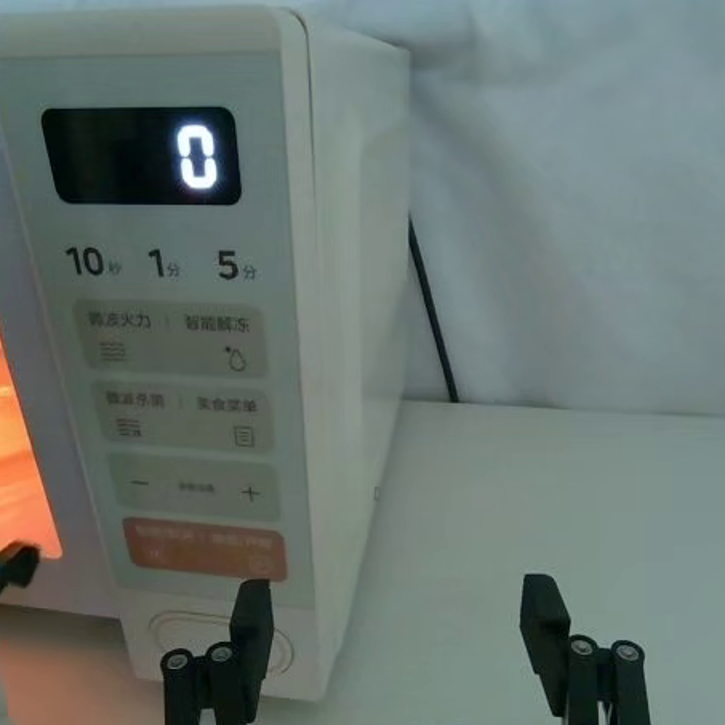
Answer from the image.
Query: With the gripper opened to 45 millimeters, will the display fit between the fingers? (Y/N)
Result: Y
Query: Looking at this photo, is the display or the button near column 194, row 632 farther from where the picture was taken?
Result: The button
